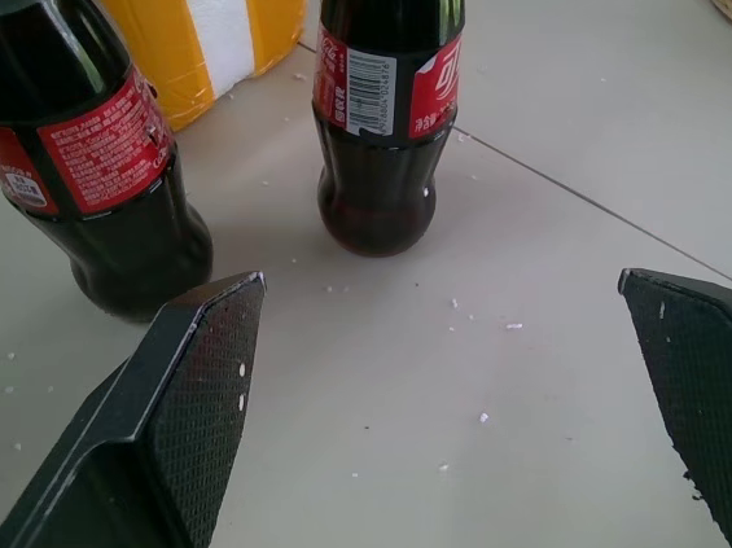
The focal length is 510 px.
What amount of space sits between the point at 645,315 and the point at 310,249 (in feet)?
0.593

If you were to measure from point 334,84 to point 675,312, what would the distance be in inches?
5.24

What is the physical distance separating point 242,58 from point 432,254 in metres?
0.158

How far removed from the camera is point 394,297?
24.4 cm

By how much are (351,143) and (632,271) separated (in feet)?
0.388

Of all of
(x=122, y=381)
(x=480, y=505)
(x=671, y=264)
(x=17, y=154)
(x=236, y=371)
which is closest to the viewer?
(x=122, y=381)

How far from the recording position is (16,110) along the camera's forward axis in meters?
0.133

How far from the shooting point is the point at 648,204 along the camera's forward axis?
0.941 ft

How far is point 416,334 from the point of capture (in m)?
0.234

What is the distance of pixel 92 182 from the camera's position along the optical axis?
154 millimetres

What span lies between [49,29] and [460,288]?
0.189 m

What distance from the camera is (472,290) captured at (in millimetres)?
248

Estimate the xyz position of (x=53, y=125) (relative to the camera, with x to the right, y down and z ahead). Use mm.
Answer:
(-85, -41, 137)

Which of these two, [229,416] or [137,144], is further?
[137,144]

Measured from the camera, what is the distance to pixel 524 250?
0.264 meters

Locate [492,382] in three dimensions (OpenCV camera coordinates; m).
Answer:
(0.055, 0.047, 0.223)

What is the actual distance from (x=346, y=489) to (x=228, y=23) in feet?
0.769

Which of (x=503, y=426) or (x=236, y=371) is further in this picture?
(x=503, y=426)

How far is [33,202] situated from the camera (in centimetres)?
15.6

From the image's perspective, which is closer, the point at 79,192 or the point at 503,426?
the point at 79,192

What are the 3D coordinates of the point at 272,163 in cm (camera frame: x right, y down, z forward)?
(-5.2, -6.1, 28.3)

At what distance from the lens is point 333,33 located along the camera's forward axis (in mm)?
165

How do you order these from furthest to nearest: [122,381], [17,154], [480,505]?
1. [480,505]
2. [17,154]
3. [122,381]
